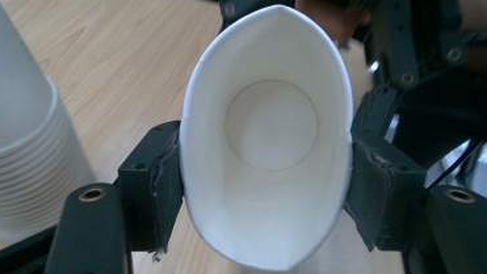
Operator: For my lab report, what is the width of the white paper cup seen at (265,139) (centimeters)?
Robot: About 5.7 centimeters across.
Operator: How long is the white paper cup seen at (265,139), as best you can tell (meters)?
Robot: It comes to about 0.084 meters.
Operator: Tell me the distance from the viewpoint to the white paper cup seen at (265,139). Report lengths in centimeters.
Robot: It's about 12.3 centimeters away.
